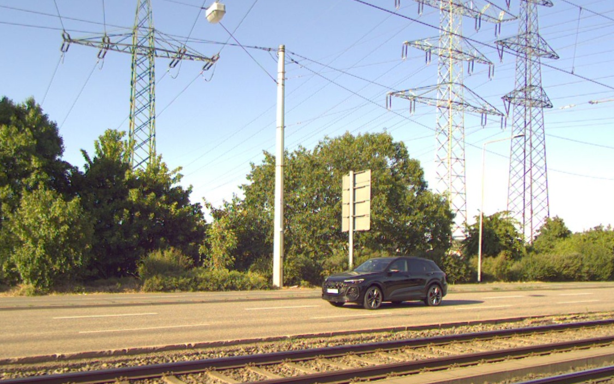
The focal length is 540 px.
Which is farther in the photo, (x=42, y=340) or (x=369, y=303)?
(x=369, y=303)

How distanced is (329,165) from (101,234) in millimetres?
20178

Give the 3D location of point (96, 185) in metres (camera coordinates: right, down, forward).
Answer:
(-10.59, -0.34, 26.05)

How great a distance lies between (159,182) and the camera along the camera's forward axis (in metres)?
26.8

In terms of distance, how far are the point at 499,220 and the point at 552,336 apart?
151 ft

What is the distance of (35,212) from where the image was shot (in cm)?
1878

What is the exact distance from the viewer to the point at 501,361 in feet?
25.2

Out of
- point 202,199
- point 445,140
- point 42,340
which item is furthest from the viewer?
point 445,140

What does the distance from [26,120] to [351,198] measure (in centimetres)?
1679

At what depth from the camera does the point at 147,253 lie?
26132mm

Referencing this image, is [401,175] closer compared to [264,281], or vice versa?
[264,281]

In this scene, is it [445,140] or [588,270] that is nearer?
[588,270]

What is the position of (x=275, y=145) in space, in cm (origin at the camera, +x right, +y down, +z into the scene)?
(-158, -215, 2668)

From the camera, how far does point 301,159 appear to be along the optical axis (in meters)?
36.0

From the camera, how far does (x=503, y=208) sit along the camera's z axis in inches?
2160

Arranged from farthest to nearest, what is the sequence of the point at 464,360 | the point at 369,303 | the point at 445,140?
the point at 445,140, the point at 369,303, the point at 464,360

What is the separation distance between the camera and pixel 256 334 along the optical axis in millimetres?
9106

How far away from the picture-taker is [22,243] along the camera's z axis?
18.8 metres

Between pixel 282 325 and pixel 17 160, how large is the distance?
16.0 m

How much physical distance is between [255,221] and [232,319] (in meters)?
21.6

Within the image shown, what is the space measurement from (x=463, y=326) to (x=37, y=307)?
1150 centimetres

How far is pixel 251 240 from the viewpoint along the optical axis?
1344 inches

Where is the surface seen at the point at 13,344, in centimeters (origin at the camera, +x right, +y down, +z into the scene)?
(-486, 241, 817)
